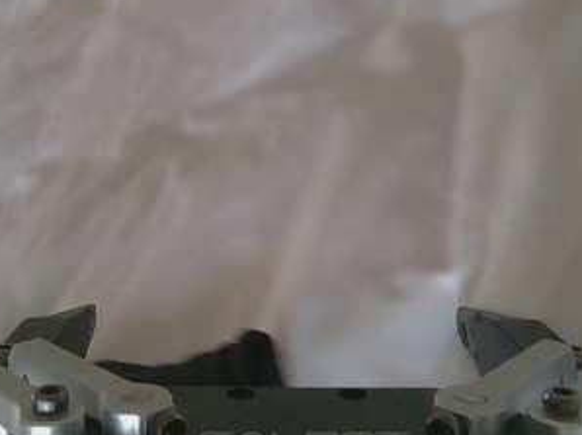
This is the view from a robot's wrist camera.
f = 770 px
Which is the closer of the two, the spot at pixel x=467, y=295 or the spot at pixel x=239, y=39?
spot at pixel x=467, y=295
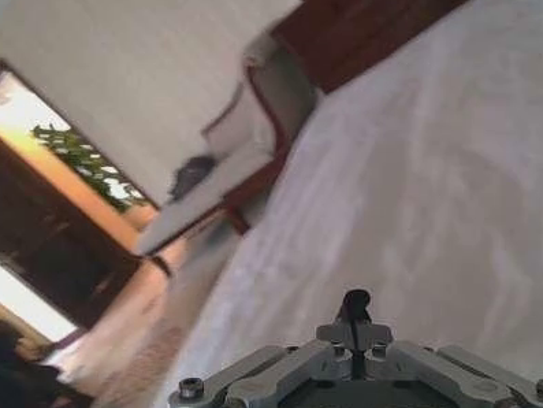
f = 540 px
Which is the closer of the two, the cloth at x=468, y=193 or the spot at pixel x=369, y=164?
cloth at x=468, y=193
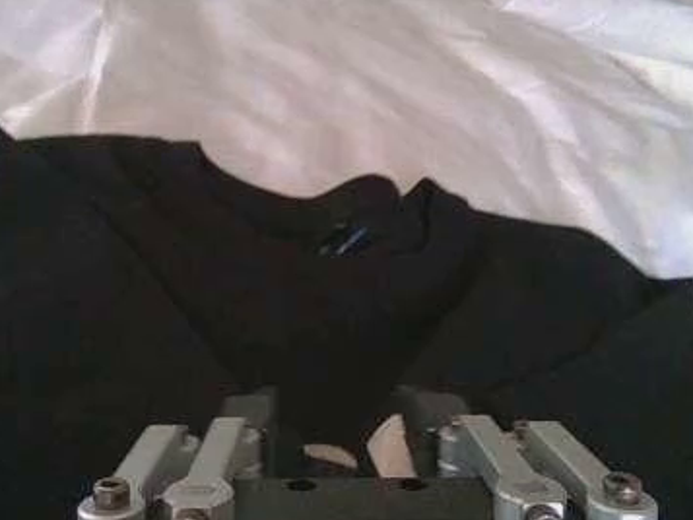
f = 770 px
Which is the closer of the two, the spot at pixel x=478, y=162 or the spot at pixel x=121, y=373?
spot at pixel x=121, y=373
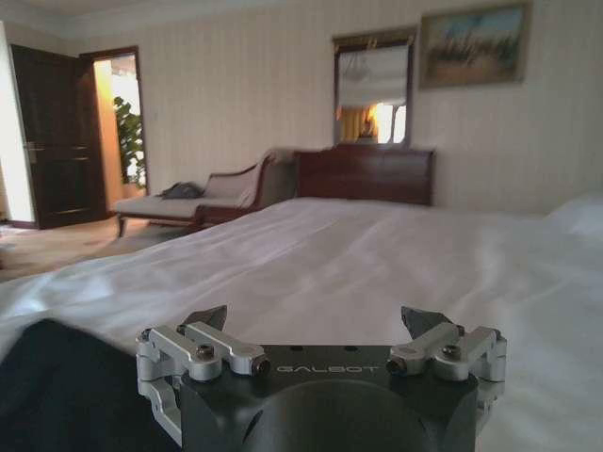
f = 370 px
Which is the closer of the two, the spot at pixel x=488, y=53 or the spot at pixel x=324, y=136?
spot at pixel x=488, y=53
